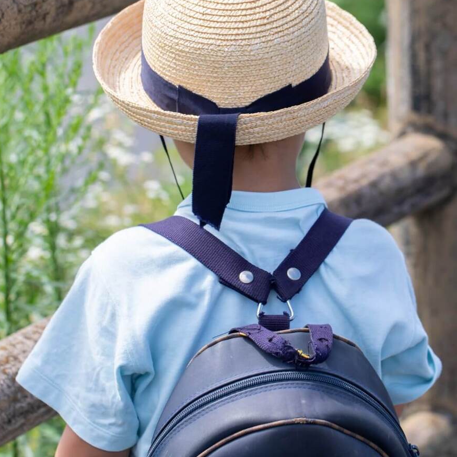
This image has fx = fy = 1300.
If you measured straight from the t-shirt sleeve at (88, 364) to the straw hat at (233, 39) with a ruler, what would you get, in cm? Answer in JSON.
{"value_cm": 33.1}
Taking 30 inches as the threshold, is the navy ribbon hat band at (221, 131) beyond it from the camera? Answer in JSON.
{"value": true}
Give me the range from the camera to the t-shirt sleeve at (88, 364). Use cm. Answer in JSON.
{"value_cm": 121.5}
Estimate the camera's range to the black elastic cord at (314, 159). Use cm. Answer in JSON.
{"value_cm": 131.8}
